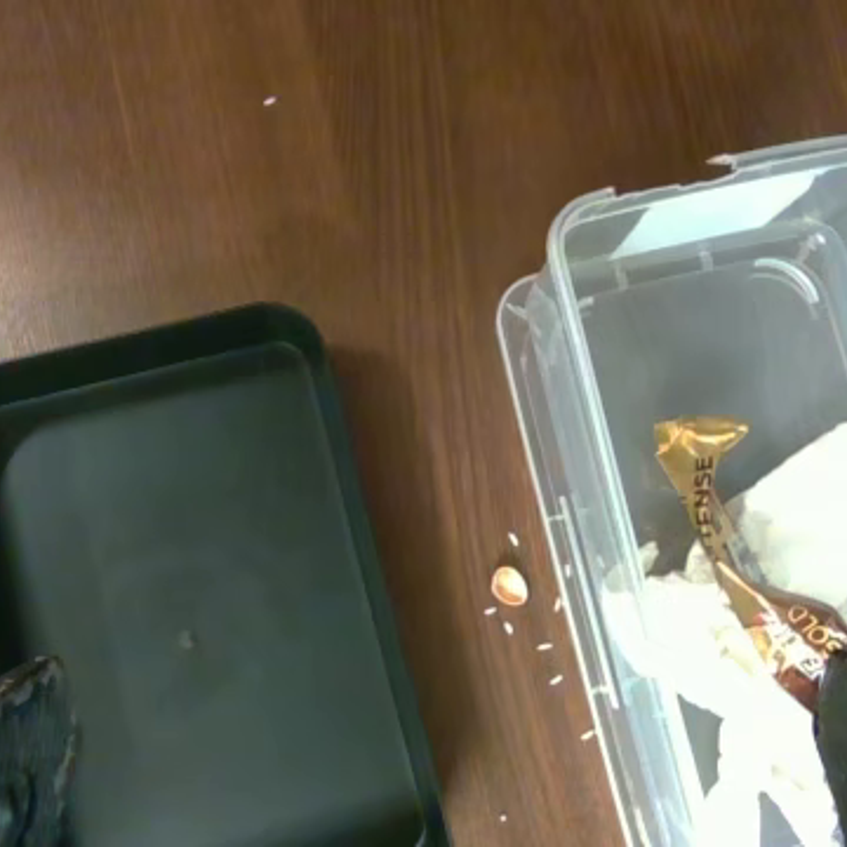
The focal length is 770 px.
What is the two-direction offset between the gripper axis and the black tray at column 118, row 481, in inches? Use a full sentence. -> To center the black tray at column 118, row 481 on the tool axis, the gripper moves 6.1 inches to the left and 4.2 inches down.
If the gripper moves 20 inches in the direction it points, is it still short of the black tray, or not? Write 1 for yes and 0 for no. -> 0
